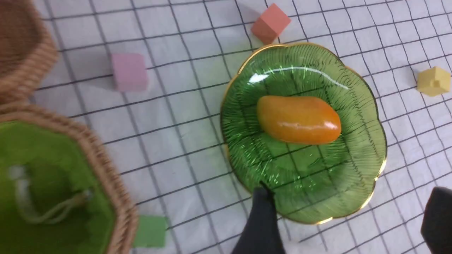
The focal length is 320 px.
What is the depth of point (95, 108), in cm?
37.2
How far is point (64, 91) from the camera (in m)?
0.363
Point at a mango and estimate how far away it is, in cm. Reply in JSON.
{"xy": [298, 119], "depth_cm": 38.9}
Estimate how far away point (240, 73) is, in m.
0.392
